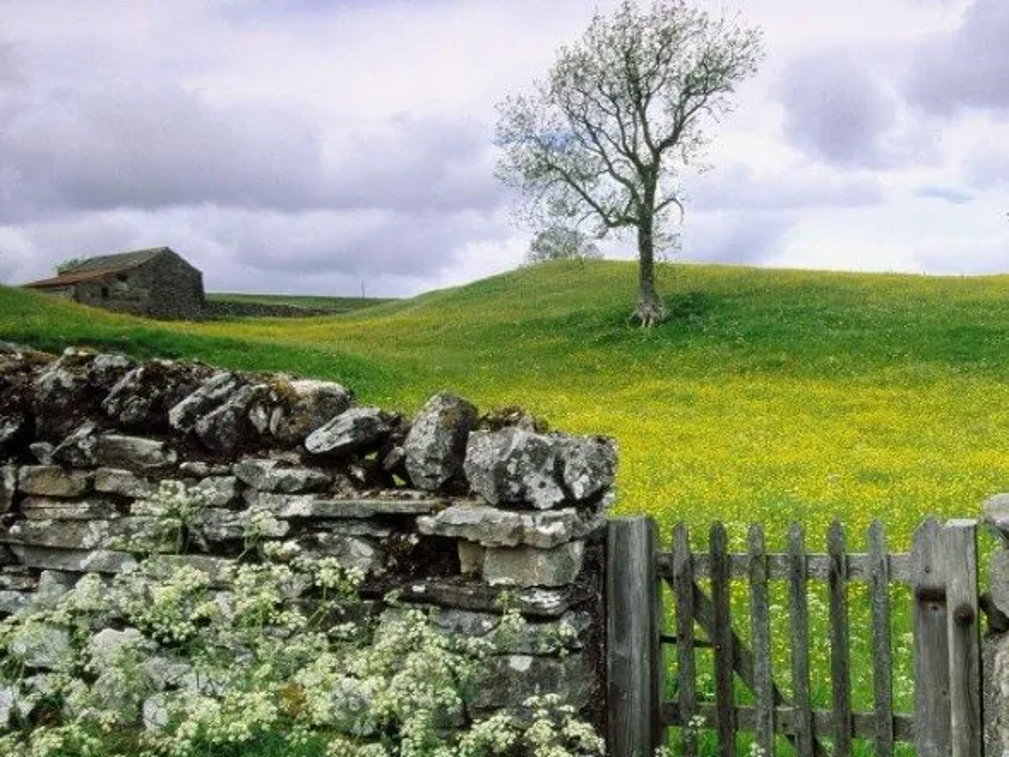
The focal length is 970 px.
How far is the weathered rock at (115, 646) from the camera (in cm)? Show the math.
Edge pixels: (90, 657), (149, 642)
Actual size ~ 33.1 cm
Apparent size = sqrt((149 - 90)**2 + (657 - 642)**2) = 61 px
Distance = focal length * actual size / apparent size = 970 * 33.1 / 61 = 526.3 cm
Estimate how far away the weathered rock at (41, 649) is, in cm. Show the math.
Edge pixels: (10, 647), (70, 647)
Actual size ~ 33.1 cm
Apparent size = 70 - 10 = 60 px
Distance = focal length * actual size / apparent size = 970 * 33.1 / 60 = 535.1 cm
